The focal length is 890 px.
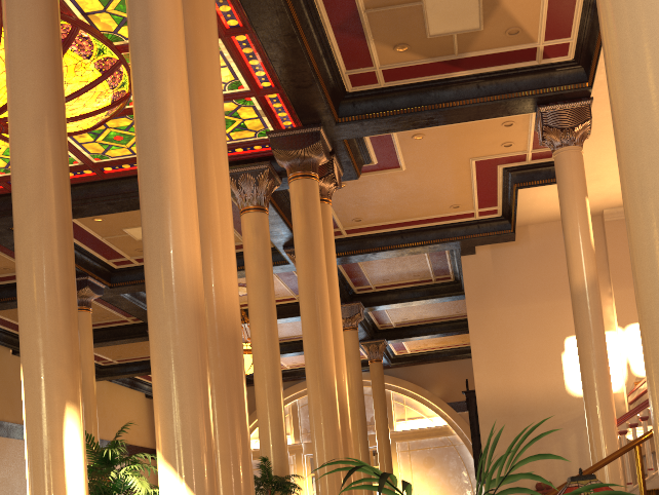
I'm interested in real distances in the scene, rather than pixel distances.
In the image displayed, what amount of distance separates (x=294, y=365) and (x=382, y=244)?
1155cm

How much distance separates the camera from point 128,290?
16.7 metres

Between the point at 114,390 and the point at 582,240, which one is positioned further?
the point at 114,390

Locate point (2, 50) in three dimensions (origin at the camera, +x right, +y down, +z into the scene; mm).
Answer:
(-2944, -1704, 8979)

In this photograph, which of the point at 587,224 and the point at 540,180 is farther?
the point at 540,180

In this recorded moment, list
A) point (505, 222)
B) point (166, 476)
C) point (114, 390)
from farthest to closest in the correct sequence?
point (114, 390), point (505, 222), point (166, 476)

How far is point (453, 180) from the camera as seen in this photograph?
13763mm

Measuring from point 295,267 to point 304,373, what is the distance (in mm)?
11361

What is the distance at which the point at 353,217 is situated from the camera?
589 inches

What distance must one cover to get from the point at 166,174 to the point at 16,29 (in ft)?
4.66

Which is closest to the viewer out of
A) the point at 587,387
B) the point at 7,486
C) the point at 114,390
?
the point at 587,387

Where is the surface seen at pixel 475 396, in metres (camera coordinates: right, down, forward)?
(2.63, 2.64, 15.71)

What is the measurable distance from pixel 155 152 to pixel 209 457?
6.35ft

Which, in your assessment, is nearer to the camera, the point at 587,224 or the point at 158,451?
the point at 158,451

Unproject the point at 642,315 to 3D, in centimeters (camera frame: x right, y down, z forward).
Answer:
(68, 14, 190)

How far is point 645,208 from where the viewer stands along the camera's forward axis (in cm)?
190

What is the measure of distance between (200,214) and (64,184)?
37.6 inches

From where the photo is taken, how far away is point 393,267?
17.9 meters

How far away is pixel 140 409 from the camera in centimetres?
2731

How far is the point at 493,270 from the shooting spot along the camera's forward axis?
53.4 feet

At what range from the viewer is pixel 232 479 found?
6.11m

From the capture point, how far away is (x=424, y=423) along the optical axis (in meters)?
26.6

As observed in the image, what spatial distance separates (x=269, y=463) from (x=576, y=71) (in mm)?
5857
